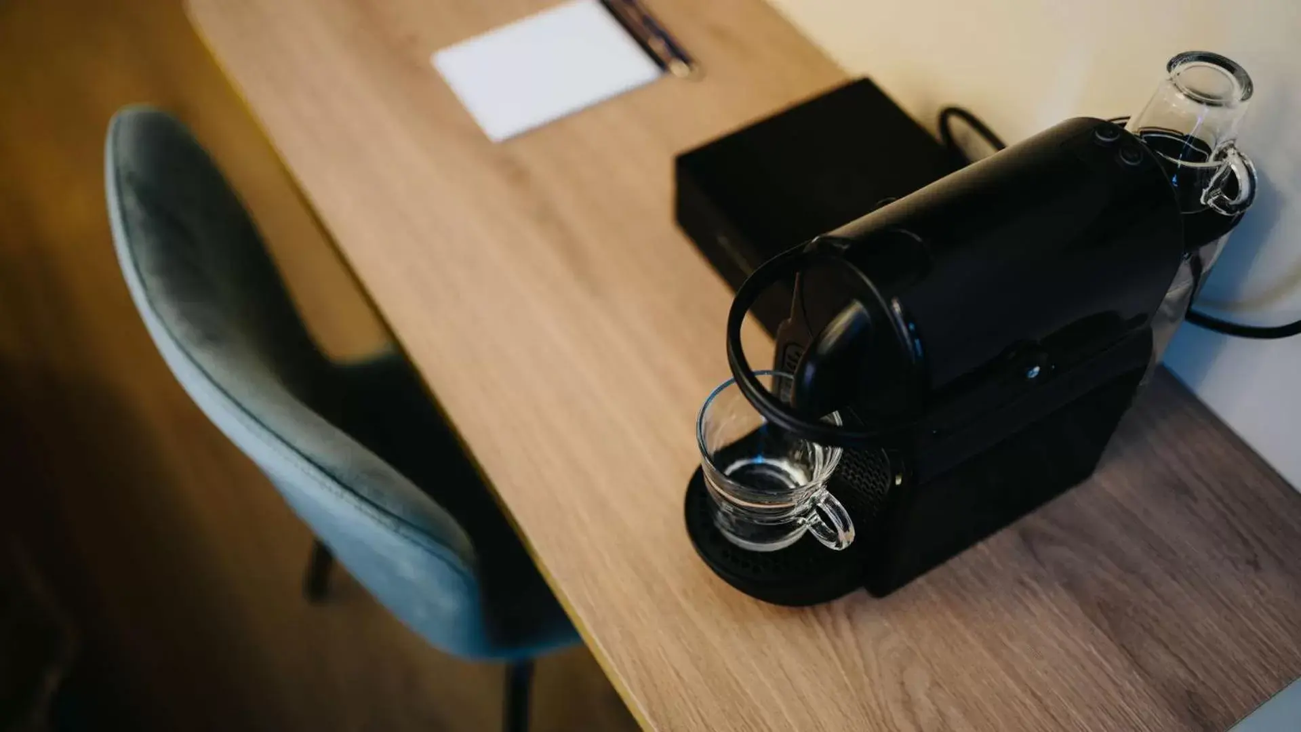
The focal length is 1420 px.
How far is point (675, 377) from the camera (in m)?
0.945
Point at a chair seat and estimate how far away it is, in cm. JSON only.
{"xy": [450, 485], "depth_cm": 114.6}
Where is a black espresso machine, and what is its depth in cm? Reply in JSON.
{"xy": [976, 338], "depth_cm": 71.8}
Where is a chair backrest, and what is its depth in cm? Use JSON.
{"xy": [273, 380], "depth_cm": 88.5}
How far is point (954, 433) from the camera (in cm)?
75.5
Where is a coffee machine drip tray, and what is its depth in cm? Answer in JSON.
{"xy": [803, 556], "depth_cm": 83.7}
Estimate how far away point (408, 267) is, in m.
1.000
